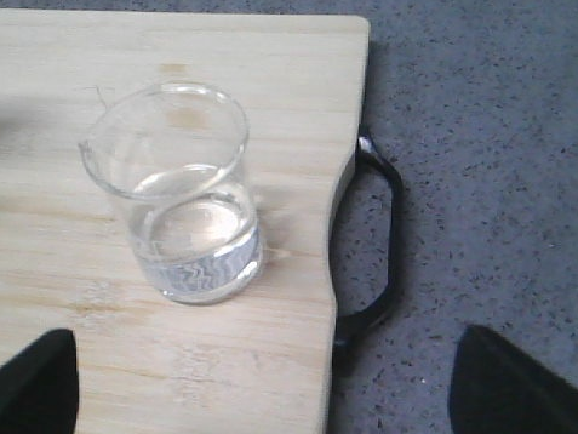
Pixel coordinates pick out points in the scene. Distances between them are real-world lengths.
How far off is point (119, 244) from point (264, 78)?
11.2 centimetres

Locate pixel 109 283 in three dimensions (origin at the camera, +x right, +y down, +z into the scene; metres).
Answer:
(-0.064, 0.024, 0.212)

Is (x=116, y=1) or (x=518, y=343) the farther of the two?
(x=116, y=1)

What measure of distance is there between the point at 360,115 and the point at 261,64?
0.198ft

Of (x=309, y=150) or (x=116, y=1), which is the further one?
(x=116, y=1)

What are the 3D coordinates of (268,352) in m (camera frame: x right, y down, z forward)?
(-0.007, 0.043, 0.190)

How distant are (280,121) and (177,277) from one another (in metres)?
0.103

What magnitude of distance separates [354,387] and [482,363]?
0.100 m

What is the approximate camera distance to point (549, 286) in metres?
0.221

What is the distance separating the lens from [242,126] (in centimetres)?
17.3

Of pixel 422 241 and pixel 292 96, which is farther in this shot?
pixel 292 96

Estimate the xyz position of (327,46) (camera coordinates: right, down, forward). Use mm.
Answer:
(19, -85, 297)

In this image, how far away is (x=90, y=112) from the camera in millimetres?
278

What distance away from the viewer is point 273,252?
216mm

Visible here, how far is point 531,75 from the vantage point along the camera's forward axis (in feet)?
0.984

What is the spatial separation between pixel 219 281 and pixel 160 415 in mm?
44

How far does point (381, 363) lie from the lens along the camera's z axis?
205 millimetres

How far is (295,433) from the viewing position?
0.172 m

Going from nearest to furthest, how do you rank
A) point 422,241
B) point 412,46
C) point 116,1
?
1. point 422,241
2. point 412,46
3. point 116,1

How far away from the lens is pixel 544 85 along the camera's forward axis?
29.4 cm

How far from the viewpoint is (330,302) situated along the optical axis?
0.657ft

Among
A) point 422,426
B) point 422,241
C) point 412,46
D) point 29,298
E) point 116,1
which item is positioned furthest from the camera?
point 116,1

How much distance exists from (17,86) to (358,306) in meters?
0.204
